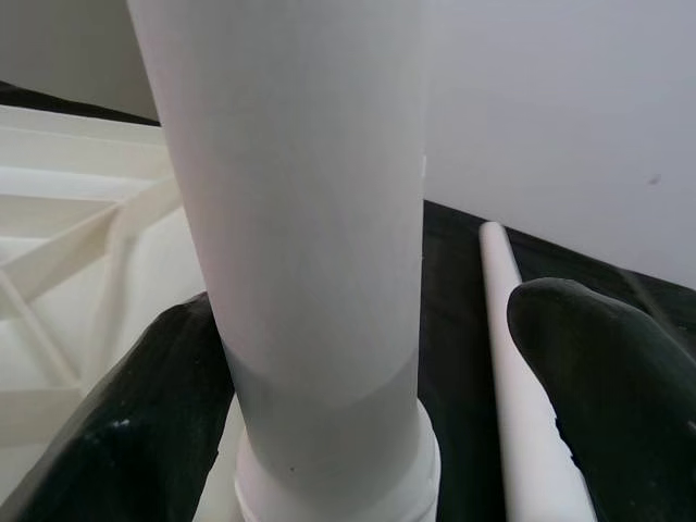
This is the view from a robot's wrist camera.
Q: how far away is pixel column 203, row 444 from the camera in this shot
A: 7 cm
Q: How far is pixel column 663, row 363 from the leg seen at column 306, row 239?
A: 5 cm
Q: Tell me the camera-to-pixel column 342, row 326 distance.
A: 7 cm
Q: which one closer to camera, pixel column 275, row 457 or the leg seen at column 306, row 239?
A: the leg seen at column 306, row 239
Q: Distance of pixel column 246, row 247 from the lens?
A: 6 cm
